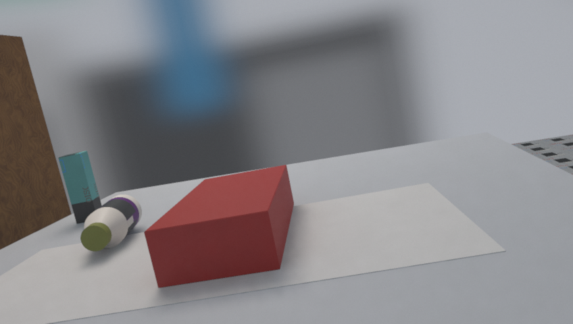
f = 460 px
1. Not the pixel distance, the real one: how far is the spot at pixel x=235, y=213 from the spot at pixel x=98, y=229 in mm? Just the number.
209
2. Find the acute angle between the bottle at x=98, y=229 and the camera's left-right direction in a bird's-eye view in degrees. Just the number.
86
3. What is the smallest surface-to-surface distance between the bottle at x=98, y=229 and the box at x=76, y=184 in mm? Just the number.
116
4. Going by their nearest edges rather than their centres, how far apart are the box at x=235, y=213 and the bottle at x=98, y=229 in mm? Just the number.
90
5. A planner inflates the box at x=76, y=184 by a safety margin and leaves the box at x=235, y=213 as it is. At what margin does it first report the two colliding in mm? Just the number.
242
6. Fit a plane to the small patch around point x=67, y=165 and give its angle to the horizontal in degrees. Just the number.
90
